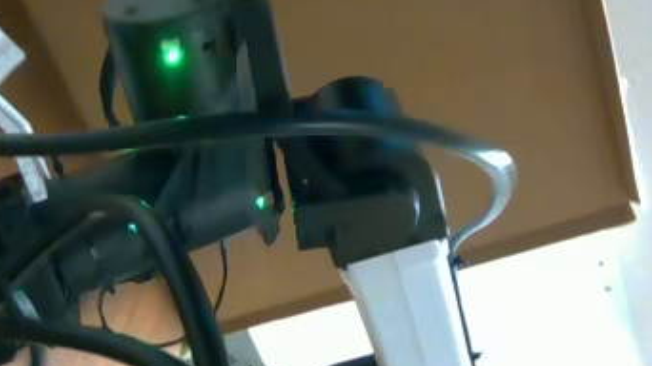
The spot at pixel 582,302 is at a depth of 2.684 m.
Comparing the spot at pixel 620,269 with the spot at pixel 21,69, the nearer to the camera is the spot at pixel 21,69.
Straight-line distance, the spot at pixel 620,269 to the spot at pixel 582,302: 0.257 m.
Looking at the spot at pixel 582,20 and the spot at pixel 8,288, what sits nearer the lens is the spot at pixel 8,288.
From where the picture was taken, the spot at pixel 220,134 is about 0.254 m away.
